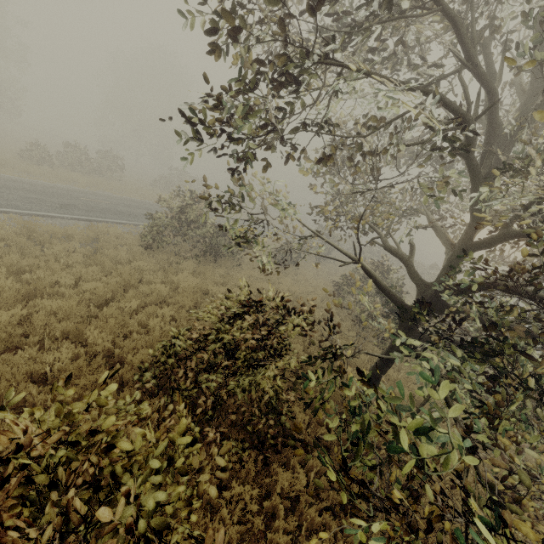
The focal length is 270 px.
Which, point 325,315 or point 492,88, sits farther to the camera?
point 325,315

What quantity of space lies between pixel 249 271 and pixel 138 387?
9.51 meters

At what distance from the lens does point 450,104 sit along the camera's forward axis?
159 inches

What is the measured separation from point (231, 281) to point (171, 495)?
34.7 feet

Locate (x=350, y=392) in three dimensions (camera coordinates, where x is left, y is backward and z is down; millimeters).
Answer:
(-985, -3406, 1506)

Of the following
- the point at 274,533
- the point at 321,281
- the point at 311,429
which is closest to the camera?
the point at 274,533

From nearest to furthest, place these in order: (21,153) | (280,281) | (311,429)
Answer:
(311,429), (280,281), (21,153)

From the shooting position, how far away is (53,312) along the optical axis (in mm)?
6801

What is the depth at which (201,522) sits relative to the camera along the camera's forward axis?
144 inches

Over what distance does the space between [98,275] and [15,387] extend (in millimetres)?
4928

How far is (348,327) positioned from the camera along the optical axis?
12.3m

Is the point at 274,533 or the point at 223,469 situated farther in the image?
the point at 274,533

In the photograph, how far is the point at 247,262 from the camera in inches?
653

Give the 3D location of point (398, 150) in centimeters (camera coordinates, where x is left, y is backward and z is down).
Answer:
(-199, -430, -193)

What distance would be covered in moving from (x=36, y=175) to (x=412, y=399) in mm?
26039

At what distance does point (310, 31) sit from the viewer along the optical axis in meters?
5.75

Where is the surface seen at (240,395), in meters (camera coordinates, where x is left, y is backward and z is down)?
(0.49, -4.15, 1.89)

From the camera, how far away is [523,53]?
3.58m

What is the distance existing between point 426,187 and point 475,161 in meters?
1.19

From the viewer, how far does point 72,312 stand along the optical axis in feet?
22.3

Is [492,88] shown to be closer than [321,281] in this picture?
Yes

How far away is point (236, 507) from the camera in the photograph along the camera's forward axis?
4211 millimetres

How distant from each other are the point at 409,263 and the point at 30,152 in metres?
27.9
